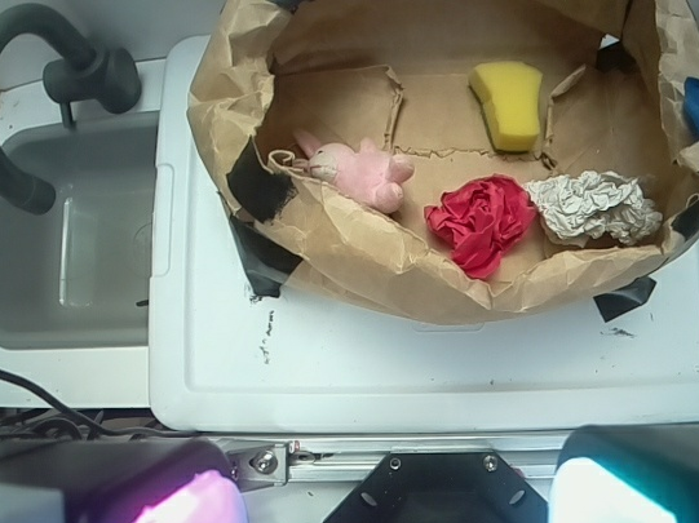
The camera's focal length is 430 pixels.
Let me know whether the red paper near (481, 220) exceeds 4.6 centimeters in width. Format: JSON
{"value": true}
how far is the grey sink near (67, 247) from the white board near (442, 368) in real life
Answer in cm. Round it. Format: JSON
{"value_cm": 30}
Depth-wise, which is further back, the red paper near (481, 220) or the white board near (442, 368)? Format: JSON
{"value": "white board"}
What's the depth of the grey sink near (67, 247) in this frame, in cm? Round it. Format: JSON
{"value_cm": 32}
